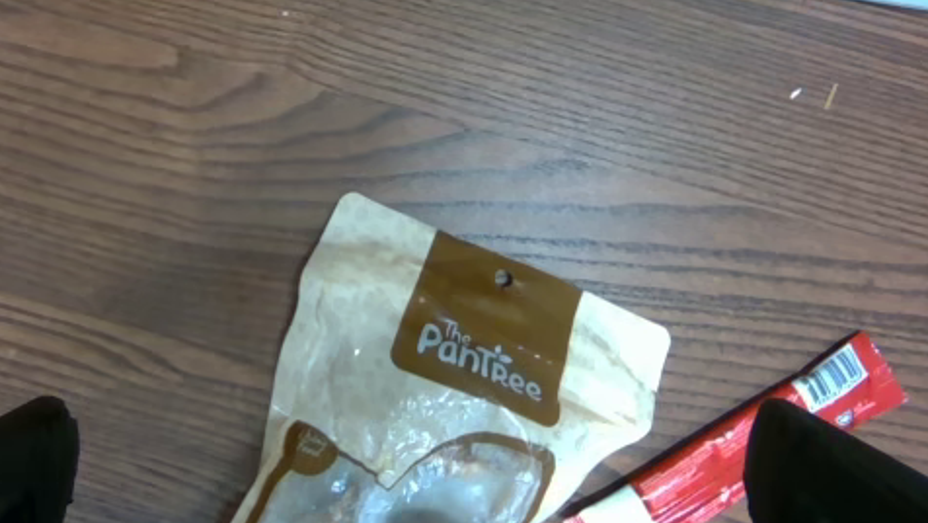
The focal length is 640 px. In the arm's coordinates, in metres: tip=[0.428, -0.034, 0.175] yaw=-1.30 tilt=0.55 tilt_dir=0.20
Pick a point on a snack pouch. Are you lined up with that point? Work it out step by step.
Snack pouch: pixel (468, 375)
Where the gripper would land: (384, 333)
Offset right in the picture ≈ 0.032 m
Offset up in the picture ≈ -0.015 m
Picture right, in the arm's axes = (cos(yaw), sin(yaw)) = (cos(-1.30), sin(-1.30)) = (0.267, -0.964)
Picture up, in the arm's axes = (-sin(yaw), cos(yaw)) = (0.964, 0.267)
Move = offset right * picture right + offset up * picture up = 0.032 * (0.267, -0.964) + (-0.015) * (0.964, 0.267) = (-0.006, -0.035) m
Target = tip + move = (0.428, -0.034) + (-0.006, -0.035) = (0.422, -0.069) m
Length of the move = sqrt((-0.006)^2 + (-0.035)^2) = 0.036 m
Lined up (within 0.02 m)? 0.036 >= 0.02, so no
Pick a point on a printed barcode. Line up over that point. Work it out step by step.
Printed barcode: pixel (837, 375)
Where the gripper would land: (384, 333)
Offset right in the picture ≈ 0.198 m
Offset up in the picture ≈ -0.019 m
Picture right, in the arm's axes = (cos(yaw), sin(yaw)) = (cos(-1.30), sin(-1.30)) = (0.267, -0.964)
Picture up, in the arm's axes = (-sin(yaw), cos(yaw)) = (0.964, 0.267)
Move = offset right * picture right + offset up * picture up = 0.198 * (0.267, -0.964) + (-0.019) * (0.964, 0.267) = (0.035, -0.196) m
Target = tip + move = (0.428, -0.034) + (0.035, -0.196) = (0.463, -0.230) m
Length of the move = sqrt(0.035^2 + (-0.196)^2) = 0.199 m
Lined up already (within 0.02 m)? 0.199 >= 0.02, so no
